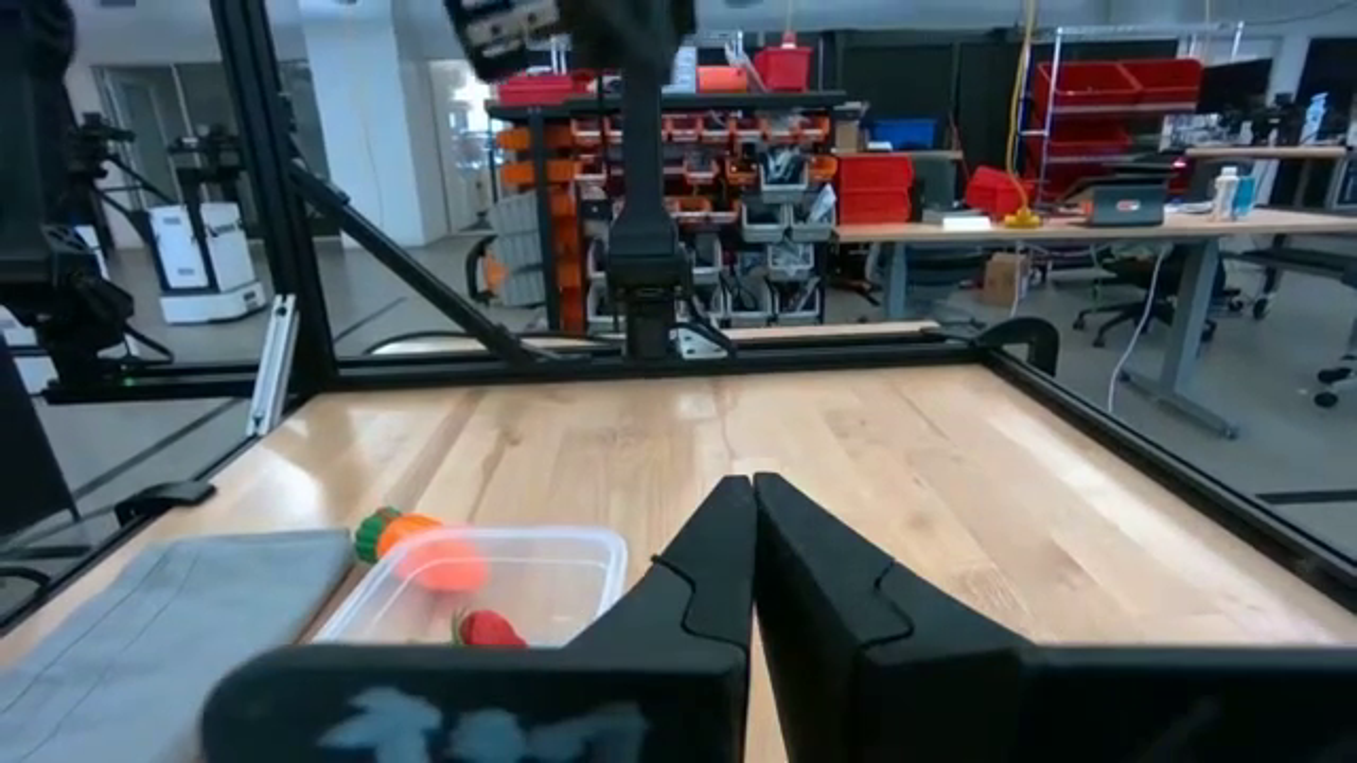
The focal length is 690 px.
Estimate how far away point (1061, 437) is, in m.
0.540
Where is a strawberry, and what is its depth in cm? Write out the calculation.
Pixel: (482, 628)
Opposite edges: (454, 627), (513, 630)
Apparent size = √((513 − 454)² + (630 − 627)²) = 59 px
Physical size ≈ 2.8 cm
Depth = focal length × physical size / apparent size = 690 × 2.8 / 59 = 32.7 cm
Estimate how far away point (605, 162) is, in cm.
210.0
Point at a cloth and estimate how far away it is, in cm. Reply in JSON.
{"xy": [215, 600], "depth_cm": 36.7}
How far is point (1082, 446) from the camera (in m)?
0.527
